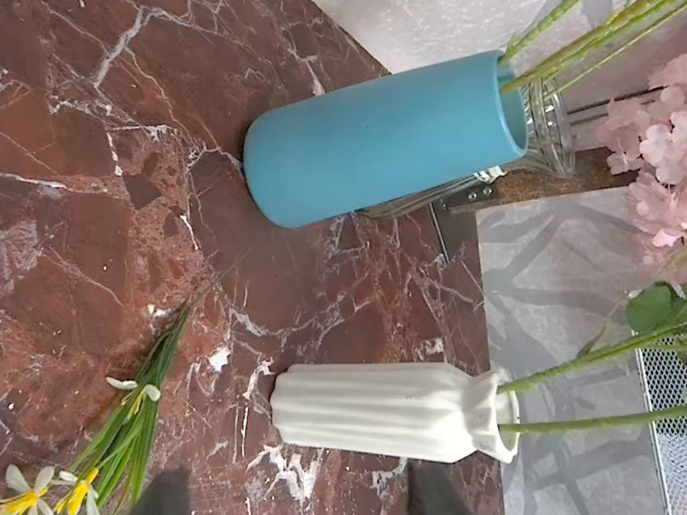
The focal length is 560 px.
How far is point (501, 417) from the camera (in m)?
0.37
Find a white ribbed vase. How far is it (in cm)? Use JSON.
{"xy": [400, 409], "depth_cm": 37.2}
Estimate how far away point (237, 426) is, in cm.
41.7
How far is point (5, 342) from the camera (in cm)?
29.9
